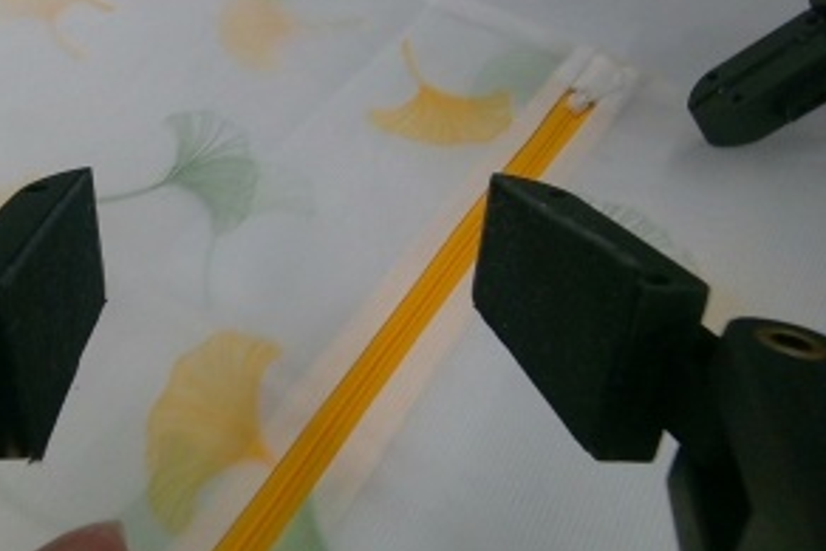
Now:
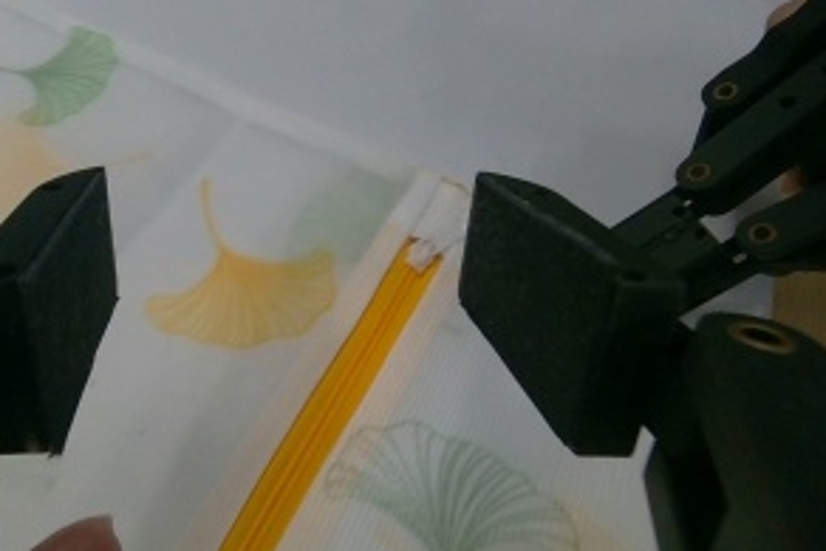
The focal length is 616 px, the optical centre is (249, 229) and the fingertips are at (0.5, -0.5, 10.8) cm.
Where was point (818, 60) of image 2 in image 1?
out of view
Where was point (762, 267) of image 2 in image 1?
out of view
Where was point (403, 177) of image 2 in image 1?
[563, 50]
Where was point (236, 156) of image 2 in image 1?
[428, 27]
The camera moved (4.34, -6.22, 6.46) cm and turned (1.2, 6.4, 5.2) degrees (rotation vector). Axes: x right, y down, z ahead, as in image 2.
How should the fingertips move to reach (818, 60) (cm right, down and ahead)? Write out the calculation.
Match in image 1: out of view, so can't triangulate
Estimated depth ≈ 14.2 cm
Right of the camera ≈ 13.3 cm
Down from the camera ≈ -3.9 cm
Offset = (right, down, depth) - fingertips = (13.3, -3.9, 14.2) - (0.5, -0.5, 10.8) = (12.8, -3.4, 3.4) cm
Between the fingers? no
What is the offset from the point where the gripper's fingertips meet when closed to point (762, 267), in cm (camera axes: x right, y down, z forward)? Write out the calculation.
Match in image 1: out of view, so can't triangulate
Estimated depth ≈ 14.3 cm
Right of the camera ≈ 12.1 cm
Down from the camera ≈ 0.9 cm
Offset = (right, down, depth) - fingertips = (12.1, 0.9, 14.3) - (0.5, -0.5, 10.8) = (11.6, 1.4, 3.5) cm
Between the fingers? no
